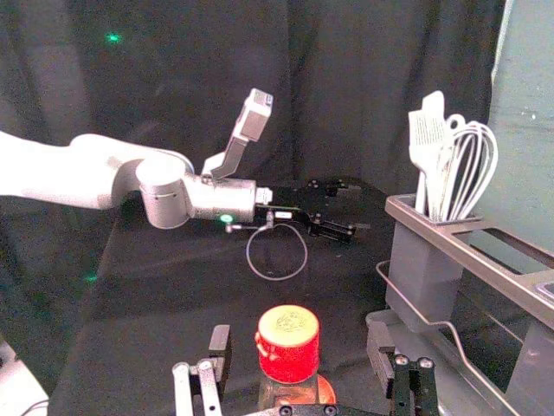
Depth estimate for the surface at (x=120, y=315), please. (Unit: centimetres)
Around 41.8 centimeters.
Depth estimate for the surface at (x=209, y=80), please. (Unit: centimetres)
Around 76.2 centimeters.
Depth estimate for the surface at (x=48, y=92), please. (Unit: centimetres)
Around 71.5 centimeters.
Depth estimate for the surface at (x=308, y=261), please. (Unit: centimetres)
Around 52.9 centimeters.
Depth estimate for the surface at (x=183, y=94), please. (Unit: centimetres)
Around 76.6 centimeters.
